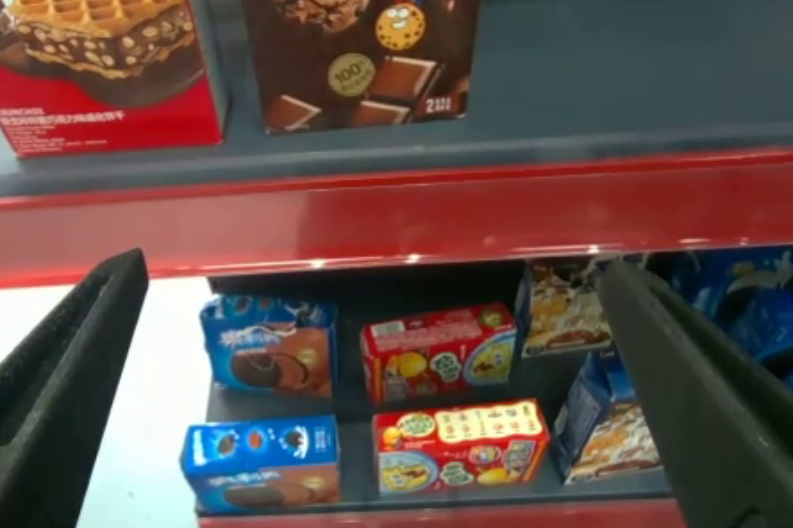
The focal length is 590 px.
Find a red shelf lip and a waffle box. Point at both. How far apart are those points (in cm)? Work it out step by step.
Red shelf lip: pixel (713, 200), depth ≈ 23.6 cm
Waffle box: pixel (86, 52), depth ≈ 22.0 cm
Gap across the image ≈ 25.5 cm
Depth gap = 23.6 - 22.0 = 1.6 cm
Straight-line distance = sqrt(gap across the image^2 + depth gap^2) = sqrt(25.5^2 + 1.6^2) = 25.6 cm
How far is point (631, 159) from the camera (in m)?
0.234
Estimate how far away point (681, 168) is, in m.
0.230
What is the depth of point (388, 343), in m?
0.547
